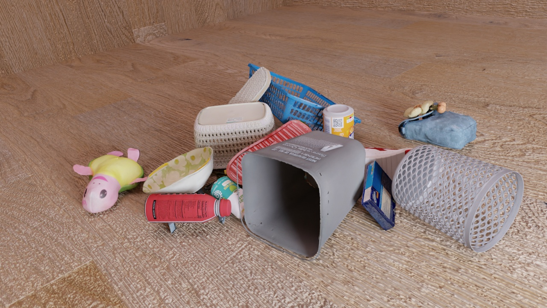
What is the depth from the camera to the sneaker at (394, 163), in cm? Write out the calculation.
Edge pixels: (365, 152), (443, 149)
Real size parallel to the image plane ≈ 19.1 cm
Size in the image = √((443 - 365)² + (152 - 149)²) = 78 px
Focal length ≈ 390 px
Depth = focal length · real size / size in the image = 390 · 19.1 / 78 = 95.5 cm
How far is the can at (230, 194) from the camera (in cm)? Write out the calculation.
Edge pixels: (211, 186), (243, 215)
Real size parallel to the image plane ≈ 9.5 cm
Size in the image = √((243 - 211)² + (215 - 186)²) = 43 px
Depth = focal length · real size / size in the image = 390 · 9.5 / 43 = 86.2 cm
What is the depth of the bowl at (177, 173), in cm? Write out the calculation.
Edge pixels: (143, 190), (213, 155)
Real size parallel to the image plane ≈ 19.0 cm
Size in the image = √((213 - 143)² + (190 - 155)²) = 78 px
Depth = focal length · real size / size in the image = 390 · 19.0 / 78 = 95.0 cm
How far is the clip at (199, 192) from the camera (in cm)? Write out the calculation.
Edge pixels: (168, 225), (225, 217)
Real size parallel to the image plane ≈ 13.2 cm
Size in the image = √((225 - 168)² + (225 - 217)²) = 58 px
Depth = focal length · real size / size in the image = 390 · 13.2 / 58 = 88.8 cm
